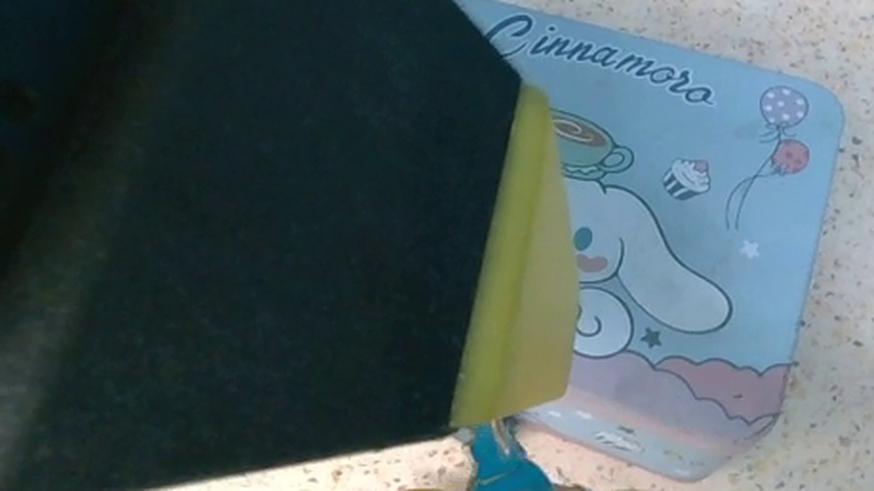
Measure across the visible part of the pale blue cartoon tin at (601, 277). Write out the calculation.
True size ≈ 13.9 cm
Edge pixels: (566, 436), (654, 42)
Apparent size = √((654 - 566)² + (436 - 42)²) = 404 px
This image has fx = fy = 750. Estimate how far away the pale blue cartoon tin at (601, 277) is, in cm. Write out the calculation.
Depth = focal length · true size / apparent size = 750 · 13.9 / 404 = 25.8 cm
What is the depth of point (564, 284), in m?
0.088
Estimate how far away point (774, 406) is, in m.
0.202
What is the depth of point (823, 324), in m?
0.290
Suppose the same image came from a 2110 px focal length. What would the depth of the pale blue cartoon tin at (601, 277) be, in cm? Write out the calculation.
Depth = focal length · true size / apparent size = 2110 · 13.9 / 404 = 72.6 cm
